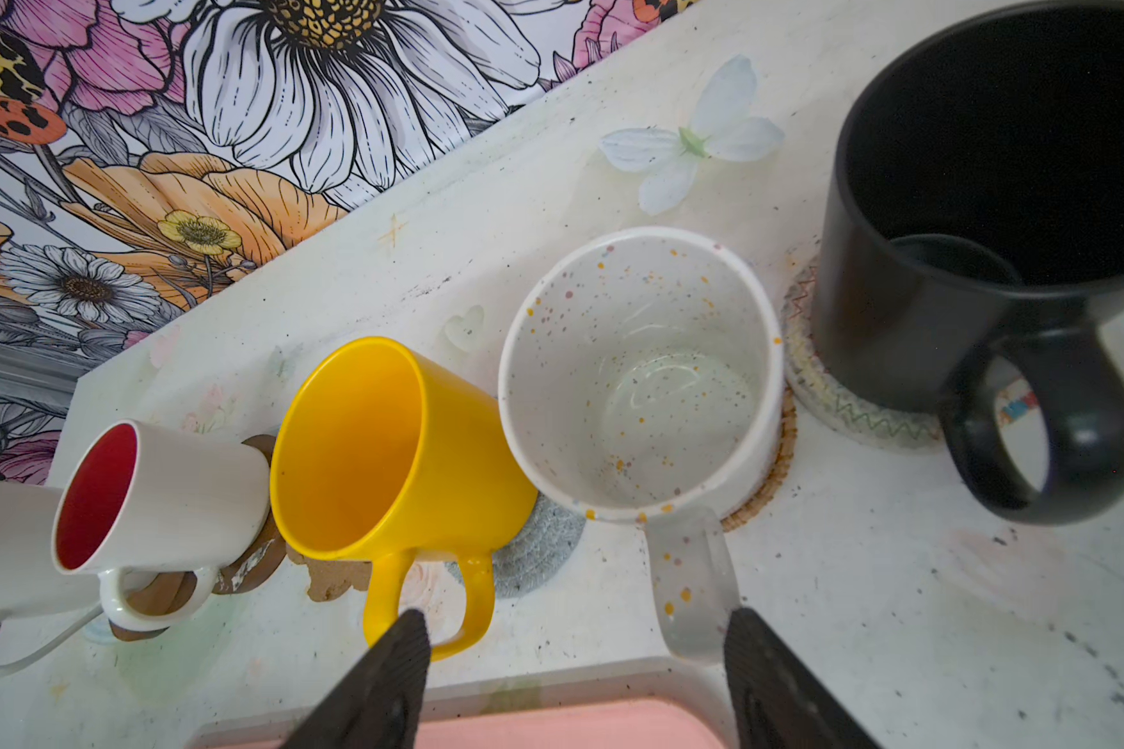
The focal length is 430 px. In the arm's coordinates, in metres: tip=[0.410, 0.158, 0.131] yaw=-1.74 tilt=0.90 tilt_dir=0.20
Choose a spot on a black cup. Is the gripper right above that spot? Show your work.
Black cup: pixel (1010, 200)
Spot straight below the gripper: (682, 592)
Offset right in the image ≈ 0.137 m
Offset up in the image ≈ 0.126 m
Image right, in the arm's axes = (cos(yaw), sin(yaw)) = (cos(-1.74), sin(-1.74)) = (-0.168, -0.986)
Image up, in the arm's axes = (-sin(yaw), cos(yaw)) = (0.986, -0.168)
Move = offset right × image right + offset up × image up = 0.137 × (-0.168, -0.986) + 0.126 × (0.986, -0.168) = (0.101, -0.156) m
Goal = tip + move = (0.410, 0.158) + (0.101, -0.156) = (0.511, 0.002) m
Distance to move = √(0.101² + (-0.156)²) = 0.186 m
Lined up (within 0.02 m)? 0.186 ≥ 0.02, so no
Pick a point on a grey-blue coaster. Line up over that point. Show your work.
Grey-blue coaster: pixel (539, 547)
Spot straight below the gripper: (682, 592)
Offset right in the image ≈ -0.071 m
Offset up in the image ≈ 0.020 m
Image right, in the arm's axes = (cos(yaw), sin(yaw)) = (cos(-1.74), sin(-1.74)) = (-0.168, -0.986)
Image up, in the arm's axes = (-sin(yaw), cos(yaw)) = (0.986, -0.168)
Move = offset right × image right + offset up × image up = -0.071 × (-0.168, -0.986) + 0.020 × (0.986, -0.168) = (0.032, 0.067) m
Goal = tip + move = (0.410, 0.158) + (0.032, 0.067) = (0.442, 0.225) m
Distance to move = √(0.032² + 0.067²) = 0.074 m
Lined up to begin with (within 0.02 m)? 0.074 ≥ 0.02, so no
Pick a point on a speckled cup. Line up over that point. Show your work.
Speckled cup: pixel (639, 365)
Spot straight below the gripper: (682, 592)
Offset right in the image ≈ -0.010 m
Offset up in the image ≈ 0.102 m
Image right, in the arm's axes = (cos(yaw), sin(yaw)) = (cos(-1.74), sin(-1.74)) = (-0.168, -0.986)
Image up, in the arm's axes = (-sin(yaw), cos(yaw)) = (0.986, -0.168)
Move = offset right × image right + offset up × image up = -0.010 × (-0.168, -0.986) + 0.102 × (0.986, -0.168) = (0.102, -0.007) m
Goal = tip + move = (0.410, 0.158) + (0.102, -0.007) = (0.512, 0.151) m
Distance to move = √(0.102² + (-0.007)²) = 0.102 m
Lined up to begin with (within 0.02 m)? 0.102 ≥ 0.02, so no
